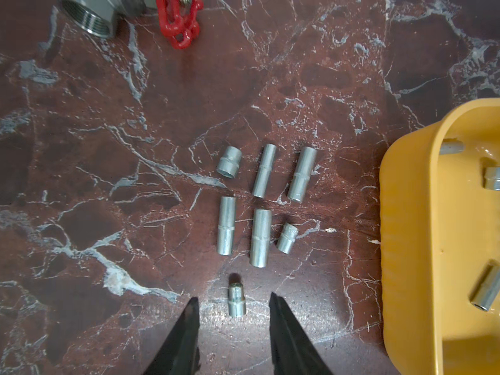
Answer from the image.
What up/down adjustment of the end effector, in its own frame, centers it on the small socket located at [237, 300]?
down 8.3cm

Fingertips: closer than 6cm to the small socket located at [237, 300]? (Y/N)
N

